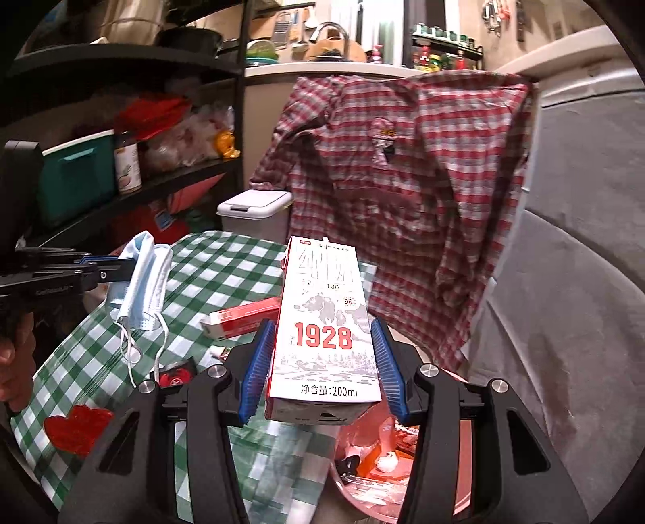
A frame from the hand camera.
Input: Estimate depth: pixel <271, 291>.
Output: 0.430 metres
Input: What is the Euclidean distance between pixel <408, 437> and pixel <205, 376>?
Output: 0.422 metres
Input: Report the depth value at pixel <408, 437>.
Output: 0.337 metres
Input: What's the depth to pixel <425, 336>?
Output: 0.690 metres
